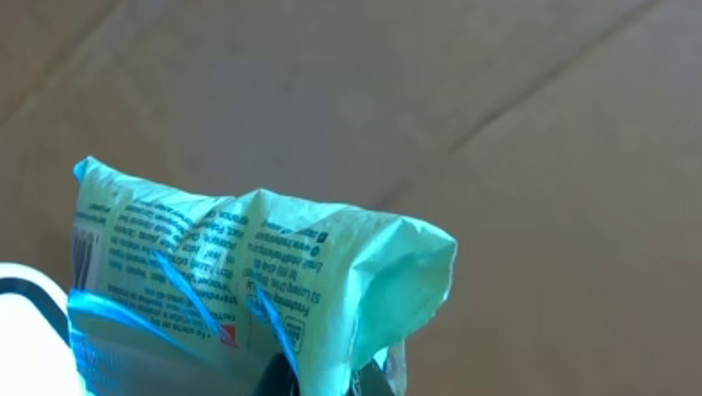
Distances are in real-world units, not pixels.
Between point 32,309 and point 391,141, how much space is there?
15.9 cm

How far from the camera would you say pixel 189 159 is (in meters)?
0.27

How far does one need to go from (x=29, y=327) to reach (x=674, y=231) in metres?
0.27

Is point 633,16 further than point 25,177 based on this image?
No

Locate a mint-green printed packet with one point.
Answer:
[239, 286]

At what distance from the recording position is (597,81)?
243 mm

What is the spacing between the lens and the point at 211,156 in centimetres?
26.7

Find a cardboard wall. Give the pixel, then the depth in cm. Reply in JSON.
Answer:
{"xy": [562, 70], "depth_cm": 24.3}

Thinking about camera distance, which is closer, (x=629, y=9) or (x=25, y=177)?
(x=629, y=9)

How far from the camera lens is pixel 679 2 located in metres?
0.23

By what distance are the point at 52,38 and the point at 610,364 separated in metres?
0.30

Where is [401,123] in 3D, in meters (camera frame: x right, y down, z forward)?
(0.022, -0.033, 0.256)

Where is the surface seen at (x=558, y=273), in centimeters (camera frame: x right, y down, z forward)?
(9.4, 3.4, 27.0)

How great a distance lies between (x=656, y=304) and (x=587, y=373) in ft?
0.15

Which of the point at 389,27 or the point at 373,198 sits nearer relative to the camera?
the point at 389,27

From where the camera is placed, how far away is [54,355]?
20.6 cm

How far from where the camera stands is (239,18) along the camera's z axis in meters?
0.25

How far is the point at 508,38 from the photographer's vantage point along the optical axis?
0.24 metres

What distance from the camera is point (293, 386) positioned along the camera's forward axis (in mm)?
86
